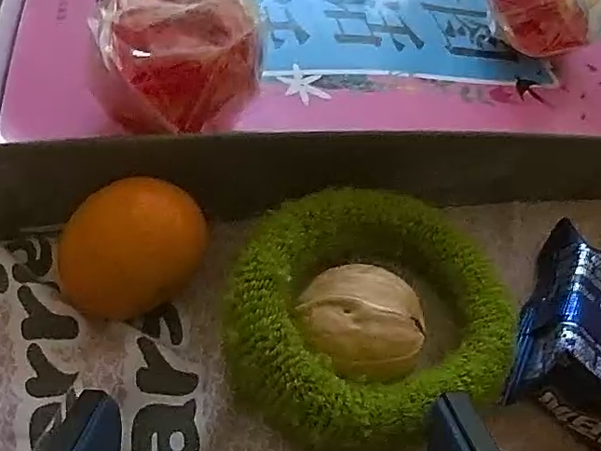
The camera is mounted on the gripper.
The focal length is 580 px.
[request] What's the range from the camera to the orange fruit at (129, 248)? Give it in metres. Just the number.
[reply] 0.129
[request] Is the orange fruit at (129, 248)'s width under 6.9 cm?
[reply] yes
